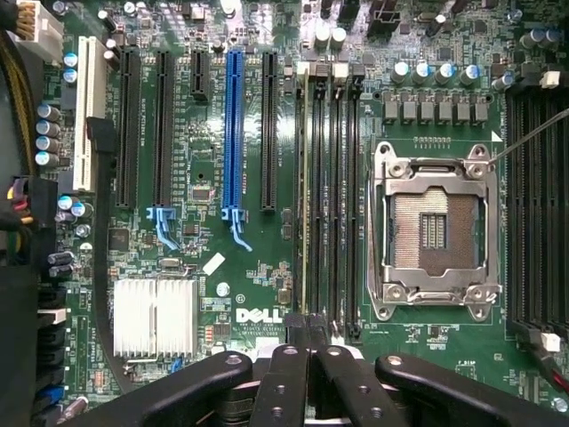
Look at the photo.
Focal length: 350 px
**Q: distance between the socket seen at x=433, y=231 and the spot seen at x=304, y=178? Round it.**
About 8 cm.

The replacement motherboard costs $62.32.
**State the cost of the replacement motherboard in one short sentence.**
The replacement motherboard costs $62.32.

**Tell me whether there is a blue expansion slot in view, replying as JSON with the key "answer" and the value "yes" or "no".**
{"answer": "yes"}

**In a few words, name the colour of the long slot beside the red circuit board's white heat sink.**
The circuit board is green, not red

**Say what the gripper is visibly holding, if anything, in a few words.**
Nothing that can be seen

